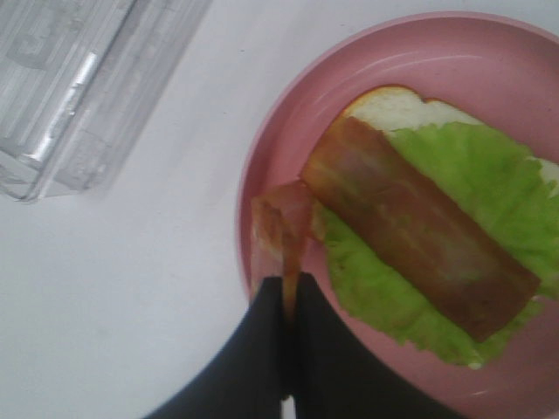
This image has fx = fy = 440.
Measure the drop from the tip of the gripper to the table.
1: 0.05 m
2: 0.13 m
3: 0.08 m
2
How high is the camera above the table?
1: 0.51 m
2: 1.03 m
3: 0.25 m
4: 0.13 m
3
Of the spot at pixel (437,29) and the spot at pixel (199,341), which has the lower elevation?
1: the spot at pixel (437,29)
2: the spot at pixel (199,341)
2
